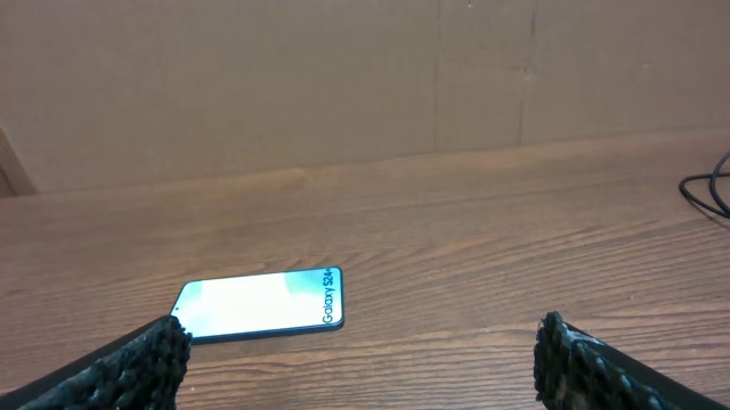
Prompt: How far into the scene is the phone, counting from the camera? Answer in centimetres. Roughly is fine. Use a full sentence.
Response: As far as I can tell, the phone is 34 centimeters from the camera.

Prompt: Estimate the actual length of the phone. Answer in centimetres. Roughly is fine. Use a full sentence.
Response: Measured along its longest side, the phone is about 16 centimeters.

